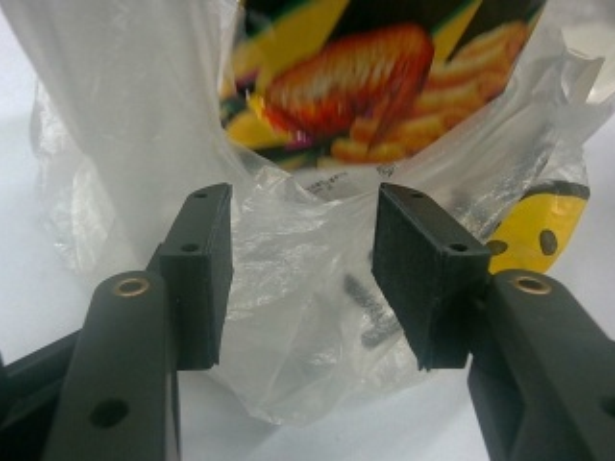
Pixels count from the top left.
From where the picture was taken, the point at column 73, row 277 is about 16.7 cm away.
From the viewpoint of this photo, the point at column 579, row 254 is 28.3 cm away.
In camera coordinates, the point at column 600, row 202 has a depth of 34.3 cm.
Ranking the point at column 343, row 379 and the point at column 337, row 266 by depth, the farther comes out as the point at column 337, row 266.
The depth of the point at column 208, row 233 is 8.5 cm.
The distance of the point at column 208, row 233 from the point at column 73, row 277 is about 11.4 cm.
